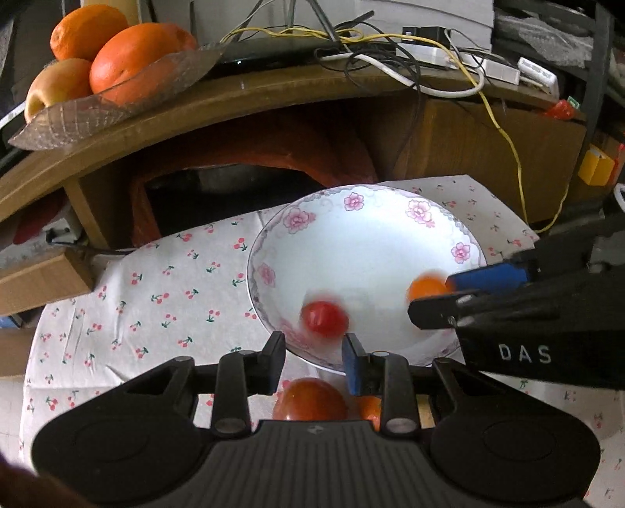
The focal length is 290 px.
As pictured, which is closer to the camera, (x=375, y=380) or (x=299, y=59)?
(x=375, y=380)

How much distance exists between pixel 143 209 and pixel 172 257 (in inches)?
3.34

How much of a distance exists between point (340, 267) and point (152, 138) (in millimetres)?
194

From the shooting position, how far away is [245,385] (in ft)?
0.26

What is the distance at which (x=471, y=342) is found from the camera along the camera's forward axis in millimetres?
88

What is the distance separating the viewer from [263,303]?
0.20 metres

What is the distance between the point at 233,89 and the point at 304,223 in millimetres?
140

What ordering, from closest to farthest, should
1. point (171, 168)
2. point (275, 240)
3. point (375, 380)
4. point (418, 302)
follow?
point (375, 380) → point (418, 302) → point (275, 240) → point (171, 168)

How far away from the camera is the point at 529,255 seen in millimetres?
127

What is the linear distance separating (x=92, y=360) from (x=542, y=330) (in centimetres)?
29.3

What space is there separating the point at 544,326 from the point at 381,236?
20.1 cm

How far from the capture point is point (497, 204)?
297mm

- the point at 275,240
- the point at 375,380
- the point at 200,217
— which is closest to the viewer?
the point at 375,380

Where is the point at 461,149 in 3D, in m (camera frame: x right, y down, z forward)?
(0.199, -0.164, 0.333)

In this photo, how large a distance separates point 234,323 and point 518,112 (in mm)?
463

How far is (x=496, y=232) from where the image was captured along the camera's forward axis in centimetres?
26.4

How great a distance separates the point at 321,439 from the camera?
0.06 meters

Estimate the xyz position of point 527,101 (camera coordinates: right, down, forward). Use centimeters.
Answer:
(33.1, -26.3, 30.0)

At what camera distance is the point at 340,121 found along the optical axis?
1.491ft

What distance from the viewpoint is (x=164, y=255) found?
26.7 centimetres

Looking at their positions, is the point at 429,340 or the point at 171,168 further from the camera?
the point at 171,168

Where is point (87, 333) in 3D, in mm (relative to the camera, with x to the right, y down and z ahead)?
(-215, 60, 209)

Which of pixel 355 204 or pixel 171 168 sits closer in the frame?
pixel 355 204
